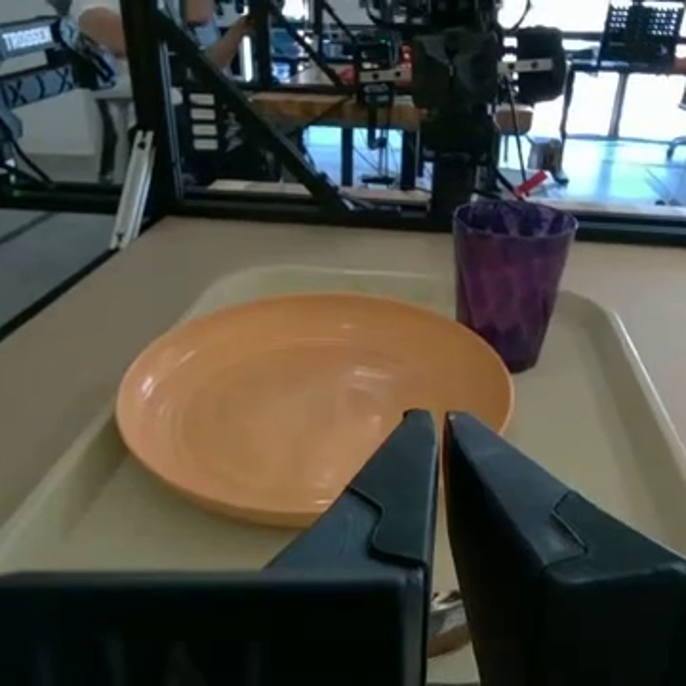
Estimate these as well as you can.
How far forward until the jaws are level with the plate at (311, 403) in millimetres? approx. 304 millimeters
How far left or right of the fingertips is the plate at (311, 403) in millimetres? 71 millimeters left
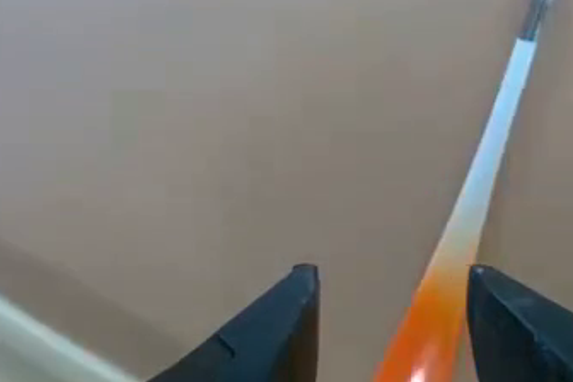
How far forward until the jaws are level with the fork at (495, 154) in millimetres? approx. 64 millimeters
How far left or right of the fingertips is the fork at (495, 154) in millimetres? 31 millimeters right
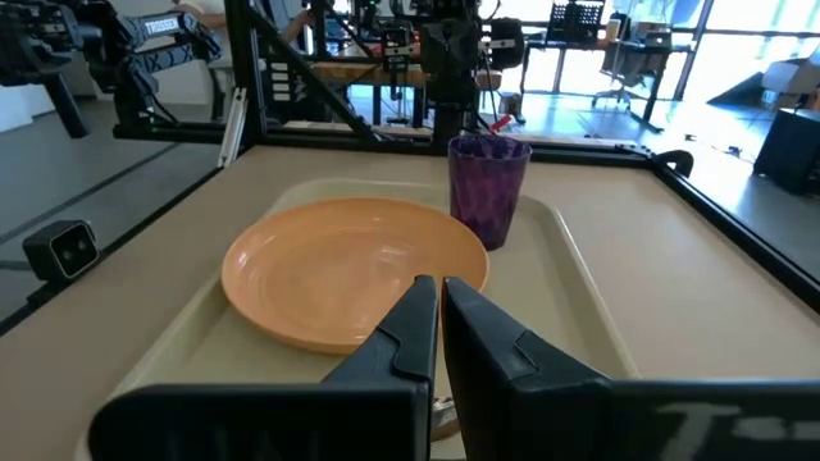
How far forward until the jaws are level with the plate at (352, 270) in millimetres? approx. 304 millimeters
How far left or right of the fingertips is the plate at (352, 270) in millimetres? 71 millimeters left
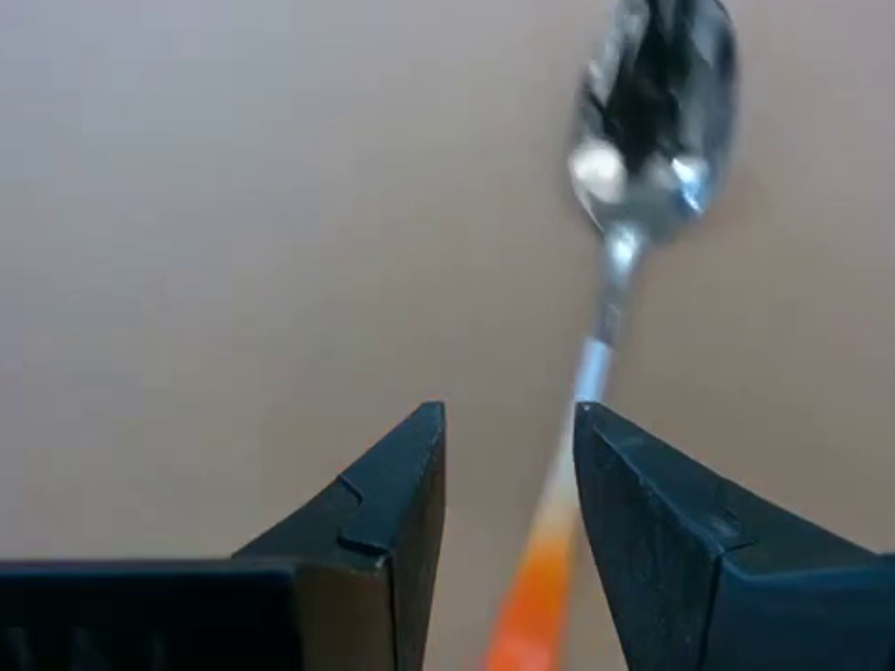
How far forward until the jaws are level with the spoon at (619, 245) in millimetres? approx. 55 millimeters
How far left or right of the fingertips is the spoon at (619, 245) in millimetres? 27 millimeters right
